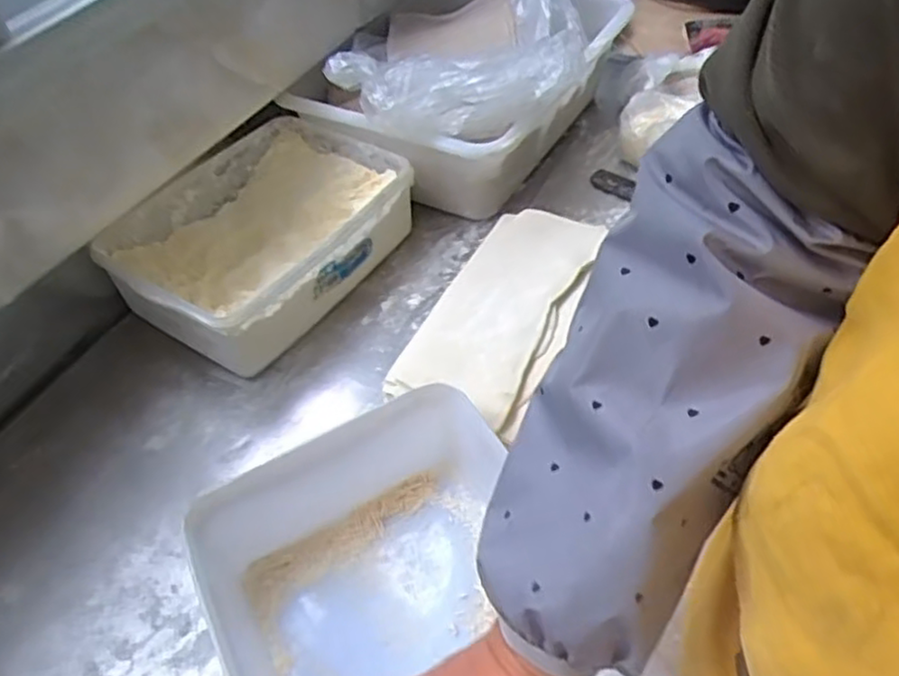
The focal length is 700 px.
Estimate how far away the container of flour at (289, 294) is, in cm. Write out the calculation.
Endpoints: (152, 325), (359, 140)
Physical size ≈ 28.5 cm
Size in pixels = √((359 − 152)² + (325 − 140)²) = 278 px
Distance = focal length × physical size ÷ size in pixels = 700 × 28.5 ÷ 278 = 71.8 cm
